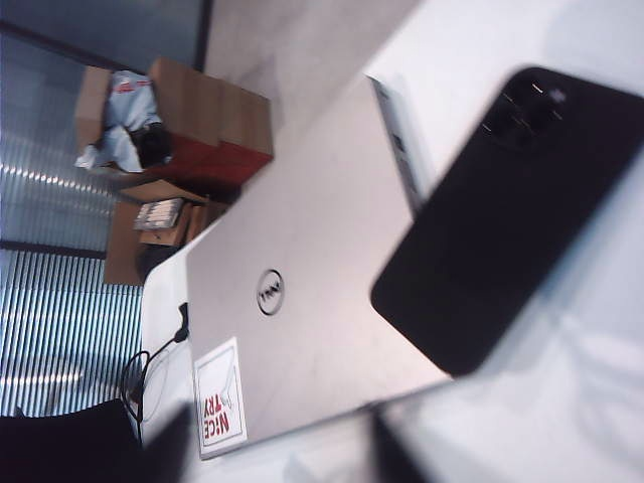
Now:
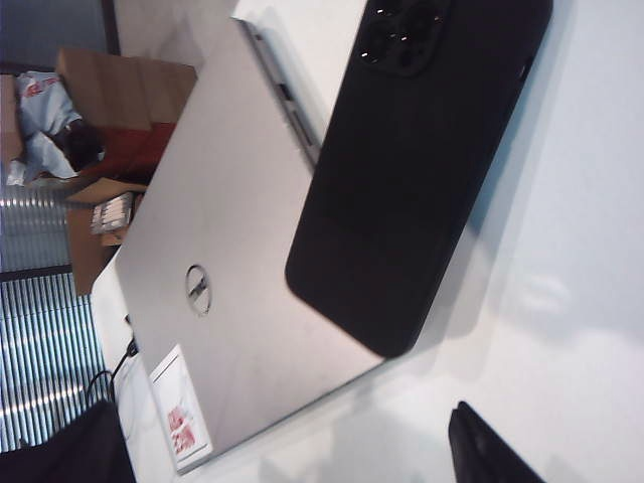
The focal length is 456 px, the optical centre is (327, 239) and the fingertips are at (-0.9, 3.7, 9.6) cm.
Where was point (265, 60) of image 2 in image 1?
[387, 115]
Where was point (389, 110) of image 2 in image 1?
[500, 176]
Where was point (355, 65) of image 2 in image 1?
[478, 136]
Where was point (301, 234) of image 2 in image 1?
[395, 261]
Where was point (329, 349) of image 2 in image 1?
[394, 362]
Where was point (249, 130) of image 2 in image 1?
[358, 166]
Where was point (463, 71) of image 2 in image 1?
[571, 160]
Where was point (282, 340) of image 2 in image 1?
[347, 349]
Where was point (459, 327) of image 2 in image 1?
[520, 365]
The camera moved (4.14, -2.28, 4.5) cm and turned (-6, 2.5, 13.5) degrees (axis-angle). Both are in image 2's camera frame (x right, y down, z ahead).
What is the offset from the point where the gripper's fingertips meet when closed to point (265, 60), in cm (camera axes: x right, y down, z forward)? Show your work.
In image 1: (387, 115)
Lens distortion: small
With the camera's turn undone = (387, 115) rotated by (6, -2.5, -13.5) degrees = (332, 54)
Shift in x = 332 - 265 = 67 px
Pixels from centre = 332 - 327 = 5 px
Depth = (focal length * move right - pixels from centre * move ahead) / shift = (456 * 4.14 - 5 * 4.5) / 67 = (1887.84 - 22.5) / 67 = 1865.34 / 67 = 27.8 cm
Right of the camera = (x - centre x) * depth / focal length = (265 - 327) * 27.8 / 456 = -3.8 cm
Down from the camera = (y - centre y) * depth / focal length = (60 - 239) * 27.8 / 456 = -10.9 cm
Offset = (right, down, depth) - fingertips = (-3.8, -10.9, 27.8) - (-0.9, 3.7, 9.6) = (-2.9, -14.6, 18.2) cm
Would the fingertips close on that exact spot? no
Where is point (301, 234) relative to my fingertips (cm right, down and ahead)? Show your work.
In image 1: (395, 261)
Lens distortion: small
With the camera's turn undone = (395, 261) rotated by (6, -2.5, -13.5) degrees = (373, 200)
Shift in x = 373 - 301 = 72 px
Pixels from centre = 373 - 327 = 46 px
Depth = (focal length * move right - pixels from centre * move ahead) / shift = (456 * 4.14 - 46 * 4.5) / 72 = (1887.84 - 207) / 72 = 1680.84 / 72 = 23.3 cm
Right of the camera = (x - centre x) * depth / focal length = (301 - 327) * 23.3 / 456 = -1.3 cm
Down from the camera = (y - centre y) * depth / focal length = (234 - 239) * 23.3 / 456 = -0.3 cm
Offset = (right, down, depth) - fingertips = (-1.3, -0.3, 23.3) - (-0.9, 3.7, 9.6) = (-0.4, -4.0, 13.7) cm
Would the fingertips close on that exact spot? no
